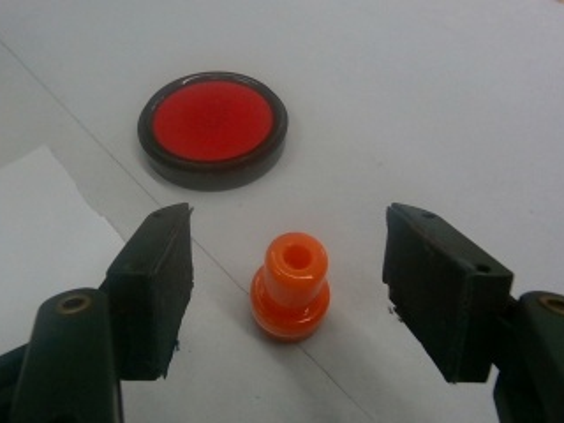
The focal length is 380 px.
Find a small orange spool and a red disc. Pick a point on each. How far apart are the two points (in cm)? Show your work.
Small orange spool: pixel (289, 291), depth ≈ 10.8 cm
Red disc: pixel (212, 120), depth ≈ 17.7 cm
Offset in the image plane ≈ 7.1 cm
Depth offset = 17.7 - 10.8 = 6.9 cm
Total distance = √(offset in the image plane² + depth offset²) = √(7.1² + 6.9²) = 9.9 cm
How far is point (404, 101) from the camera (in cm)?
20.1
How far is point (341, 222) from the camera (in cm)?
15.7
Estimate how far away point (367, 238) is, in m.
0.153
